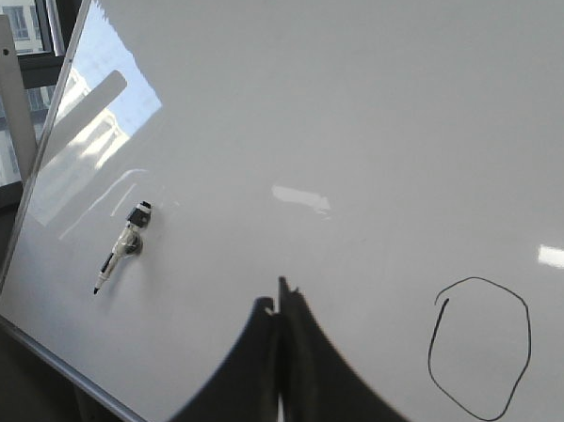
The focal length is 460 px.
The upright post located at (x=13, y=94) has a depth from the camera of 779 millimetres.
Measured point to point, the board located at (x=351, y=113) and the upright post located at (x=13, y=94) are 600 millimetres apart.
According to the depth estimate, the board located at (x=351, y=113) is 513 millimetres from the camera.
